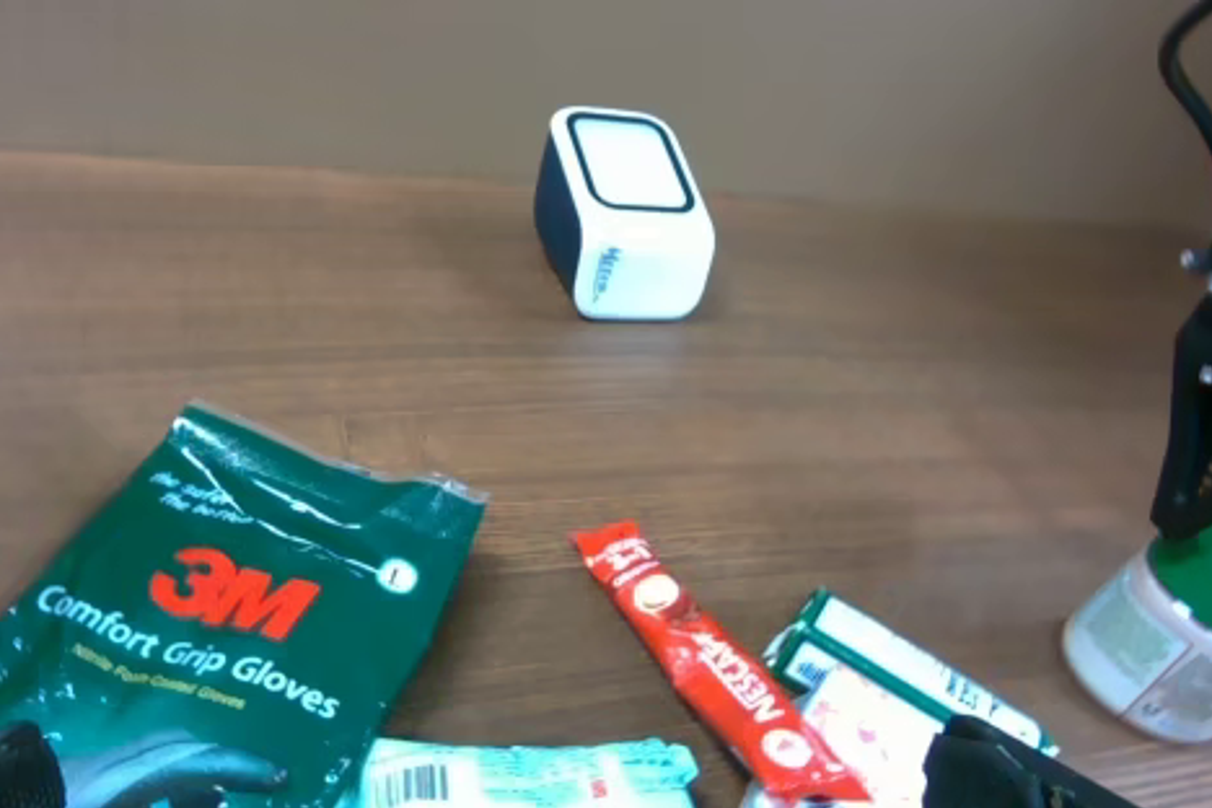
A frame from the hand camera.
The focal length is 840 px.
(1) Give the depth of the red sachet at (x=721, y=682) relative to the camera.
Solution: 30.0 cm.
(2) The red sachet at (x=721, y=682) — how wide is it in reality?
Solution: 2.8 cm.
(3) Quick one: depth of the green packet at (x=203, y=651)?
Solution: 27.4 cm.
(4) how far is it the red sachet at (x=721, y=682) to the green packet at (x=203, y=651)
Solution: 17.9 cm.
